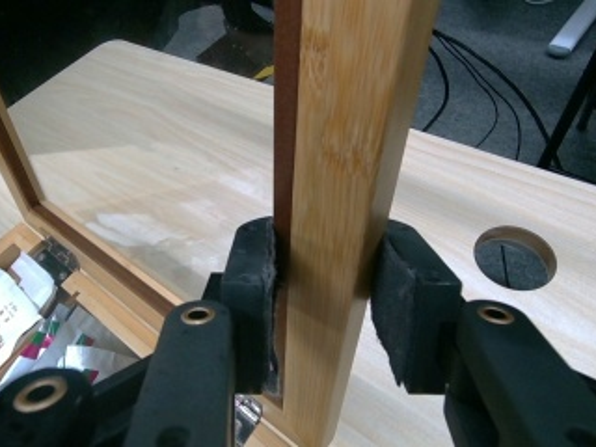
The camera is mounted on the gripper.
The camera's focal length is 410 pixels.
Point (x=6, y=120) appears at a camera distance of 20.0 cm.
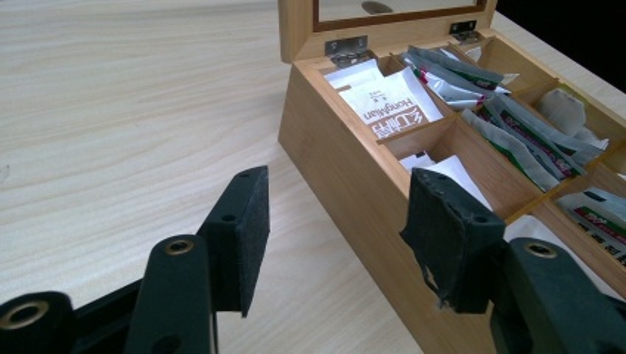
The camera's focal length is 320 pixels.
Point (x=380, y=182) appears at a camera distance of 17.1 cm.
